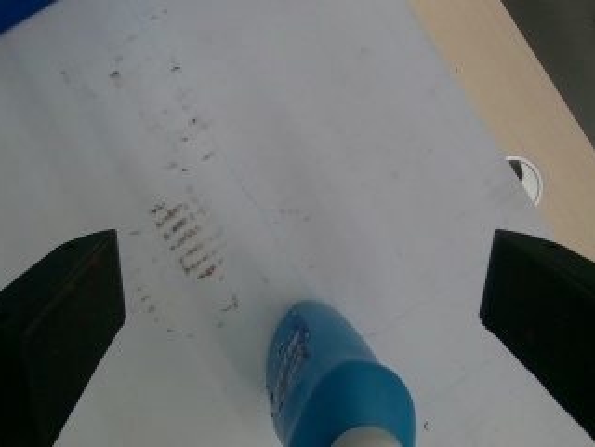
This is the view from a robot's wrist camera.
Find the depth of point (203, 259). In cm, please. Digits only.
33.1

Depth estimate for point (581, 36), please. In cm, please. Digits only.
109.8

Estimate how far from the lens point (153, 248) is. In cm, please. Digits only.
32.7

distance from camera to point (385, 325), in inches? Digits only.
13.7

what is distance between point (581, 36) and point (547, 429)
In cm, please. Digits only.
111.4

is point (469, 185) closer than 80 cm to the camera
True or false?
true

